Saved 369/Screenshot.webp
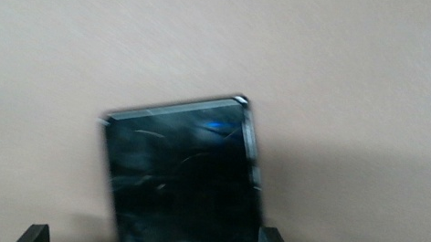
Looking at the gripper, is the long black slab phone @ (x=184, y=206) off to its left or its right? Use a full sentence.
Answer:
With respect to the fingers, the long black slab phone @ (x=184, y=206) is located on the right.
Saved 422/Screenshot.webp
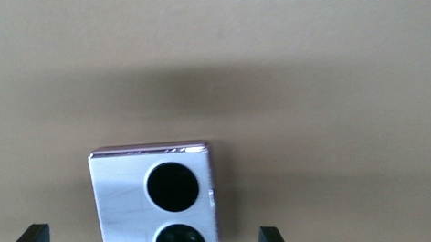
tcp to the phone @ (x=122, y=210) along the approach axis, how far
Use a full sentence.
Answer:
The phone @ (x=122, y=210) lies ahead of the gripper tips, along the gripper axis, by 52 millimeters.
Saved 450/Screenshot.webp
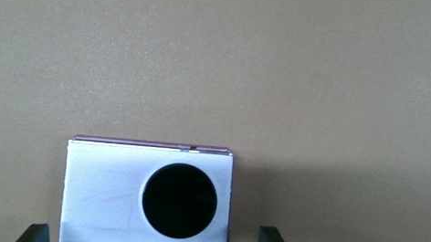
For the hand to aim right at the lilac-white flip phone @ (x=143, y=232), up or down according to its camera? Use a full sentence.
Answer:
To point right at the lilac-white flip phone @ (x=143, y=232), the image-frame shift for the gripper is up.
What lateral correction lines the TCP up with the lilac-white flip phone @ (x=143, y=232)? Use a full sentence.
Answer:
The left/right displacement of the lilac-white flip phone @ (x=143, y=232) relative to the tool tip is 3 millimeters to the left.
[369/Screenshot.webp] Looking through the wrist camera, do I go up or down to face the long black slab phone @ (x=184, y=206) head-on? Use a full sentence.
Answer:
From the wrist cam's viewpoint, getting the tool on the long black slab phone @ (x=184, y=206) means going up.
